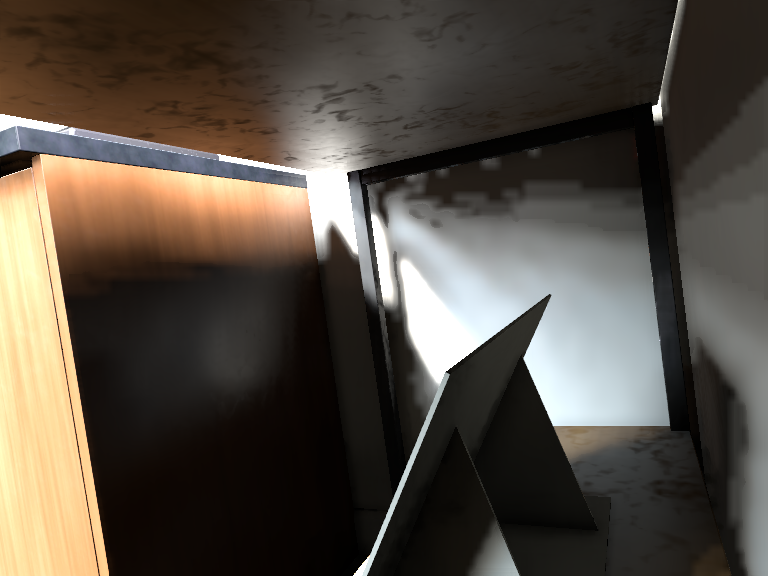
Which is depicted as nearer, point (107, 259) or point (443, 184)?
point (107, 259)

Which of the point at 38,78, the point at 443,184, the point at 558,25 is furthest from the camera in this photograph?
the point at 443,184

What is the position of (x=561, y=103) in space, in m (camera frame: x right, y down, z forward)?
(0.255, -0.265, 0.773)

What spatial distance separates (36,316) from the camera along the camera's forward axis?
2.223 ft

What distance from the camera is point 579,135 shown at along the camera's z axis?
0.891 m

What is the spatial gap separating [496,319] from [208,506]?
59.6cm

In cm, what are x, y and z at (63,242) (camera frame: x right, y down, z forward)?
(-39.3, -5.6, 66.0)

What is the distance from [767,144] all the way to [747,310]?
5.70 inches

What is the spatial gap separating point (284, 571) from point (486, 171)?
82.0 centimetres

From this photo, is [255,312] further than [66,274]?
Yes

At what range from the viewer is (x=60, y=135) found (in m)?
0.669

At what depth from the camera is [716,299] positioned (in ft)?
1.671

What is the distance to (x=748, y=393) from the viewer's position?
0.400 metres

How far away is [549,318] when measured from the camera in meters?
0.995

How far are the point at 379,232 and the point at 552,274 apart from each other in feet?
1.174

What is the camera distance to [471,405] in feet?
1.447

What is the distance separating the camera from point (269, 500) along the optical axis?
3.119 feet

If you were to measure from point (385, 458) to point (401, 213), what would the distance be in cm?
52.7

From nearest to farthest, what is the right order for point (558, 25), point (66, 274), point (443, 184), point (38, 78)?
point (38, 78) → point (558, 25) → point (66, 274) → point (443, 184)

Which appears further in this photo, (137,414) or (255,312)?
(255,312)

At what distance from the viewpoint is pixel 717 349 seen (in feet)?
1.791

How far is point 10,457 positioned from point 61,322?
0.230 meters

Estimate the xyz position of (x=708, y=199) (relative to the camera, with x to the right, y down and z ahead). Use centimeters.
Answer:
(29.1, -7.9, 48.3)
